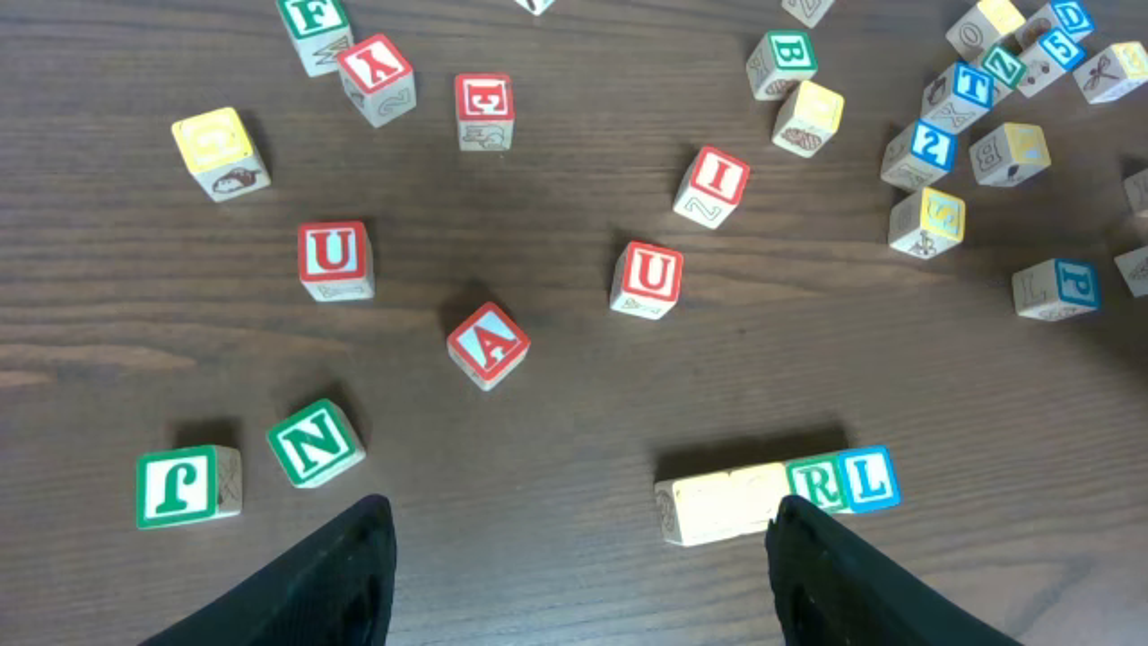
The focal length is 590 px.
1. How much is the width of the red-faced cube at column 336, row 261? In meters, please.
0.033
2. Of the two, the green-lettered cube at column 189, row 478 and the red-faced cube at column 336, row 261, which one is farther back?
red-faced cube
